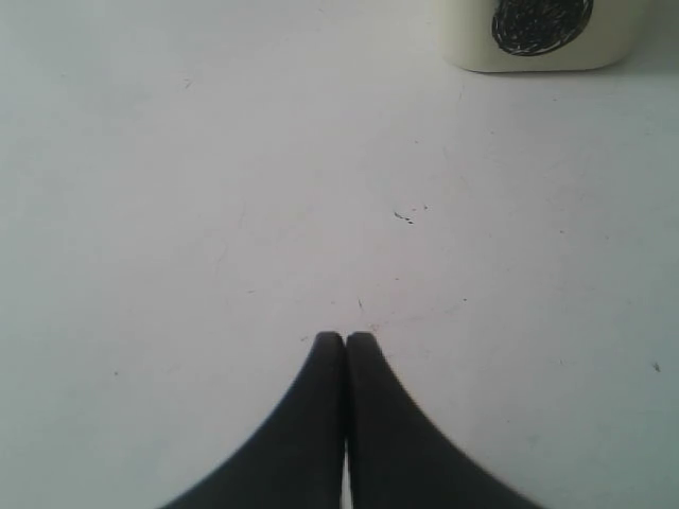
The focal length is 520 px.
(1) I need to know if pixel (110, 121) is closer than 0.27m to the camera.
Solution: No.
(2) Which one's further back, pixel (535, 319) or pixel (127, 119)?
Solution: Pixel (127, 119).
(3) At what distance from the camera does the circle bin near (541, 44) appear? I need it in metres. A rough figure will do.
Solution: ~0.39m.
